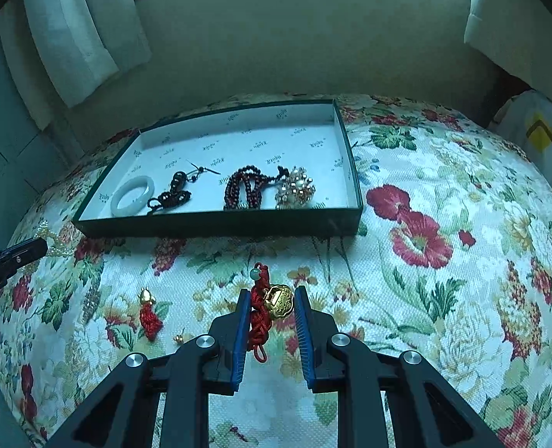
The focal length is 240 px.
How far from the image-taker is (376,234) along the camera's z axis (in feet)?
0.624

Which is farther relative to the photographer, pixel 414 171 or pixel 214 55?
pixel 214 55

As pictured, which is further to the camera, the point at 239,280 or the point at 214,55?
the point at 214,55

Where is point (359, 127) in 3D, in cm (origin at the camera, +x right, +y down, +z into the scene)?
(11.9, -13.8, 30.4)

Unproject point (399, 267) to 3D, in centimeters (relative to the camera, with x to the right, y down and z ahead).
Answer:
(9.8, 3.3, 16.9)

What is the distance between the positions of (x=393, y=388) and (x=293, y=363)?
0.301ft

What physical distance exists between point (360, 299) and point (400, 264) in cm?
4.6

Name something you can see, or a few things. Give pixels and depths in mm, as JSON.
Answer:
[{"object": "red knotted charm", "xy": [270, 307], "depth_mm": 115}]

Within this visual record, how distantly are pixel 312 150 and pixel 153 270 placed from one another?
0.219m

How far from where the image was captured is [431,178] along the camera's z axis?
0.224m

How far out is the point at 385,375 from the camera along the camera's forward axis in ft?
0.197

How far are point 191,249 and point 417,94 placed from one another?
1.997 ft

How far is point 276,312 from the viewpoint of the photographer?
114mm

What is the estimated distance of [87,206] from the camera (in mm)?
247

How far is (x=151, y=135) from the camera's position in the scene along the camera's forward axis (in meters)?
0.353

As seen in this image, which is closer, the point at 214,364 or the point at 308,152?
the point at 214,364

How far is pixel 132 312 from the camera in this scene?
0.173 m

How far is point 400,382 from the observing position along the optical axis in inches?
2.19
